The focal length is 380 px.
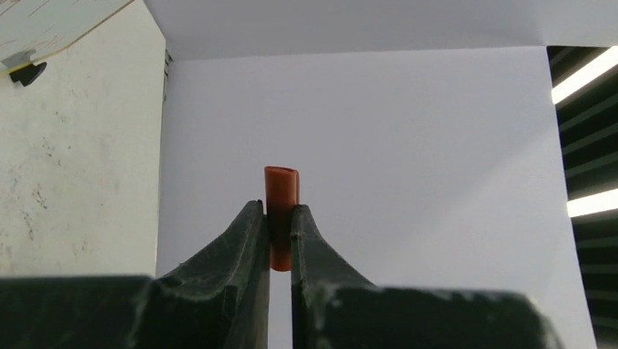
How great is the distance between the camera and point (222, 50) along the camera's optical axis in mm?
916

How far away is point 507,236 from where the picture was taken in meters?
0.84

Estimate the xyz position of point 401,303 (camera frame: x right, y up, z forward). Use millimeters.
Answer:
(8, -11, 33)

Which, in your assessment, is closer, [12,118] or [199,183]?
[12,118]

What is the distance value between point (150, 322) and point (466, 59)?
103.9 centimetres

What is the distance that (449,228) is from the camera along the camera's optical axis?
33.03 inches

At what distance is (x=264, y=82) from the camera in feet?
3.06

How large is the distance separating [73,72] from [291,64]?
1.823 feet

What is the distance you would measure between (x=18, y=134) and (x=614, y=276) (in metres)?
2.34

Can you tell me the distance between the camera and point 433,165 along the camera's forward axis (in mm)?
877

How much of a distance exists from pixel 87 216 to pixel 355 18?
25.26 inches

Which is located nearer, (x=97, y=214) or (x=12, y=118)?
(x=12, y=118)

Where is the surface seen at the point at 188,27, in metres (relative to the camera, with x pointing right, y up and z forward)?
(-0.266, 0.326, 0.828)

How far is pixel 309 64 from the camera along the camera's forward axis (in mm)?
946

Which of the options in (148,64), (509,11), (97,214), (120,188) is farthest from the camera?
(509,11)

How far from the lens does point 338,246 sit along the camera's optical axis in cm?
82.7

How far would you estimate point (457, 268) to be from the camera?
81.6 centimetres

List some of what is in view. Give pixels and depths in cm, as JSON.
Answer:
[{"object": "cap", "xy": [281, 187], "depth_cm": 13.6}]
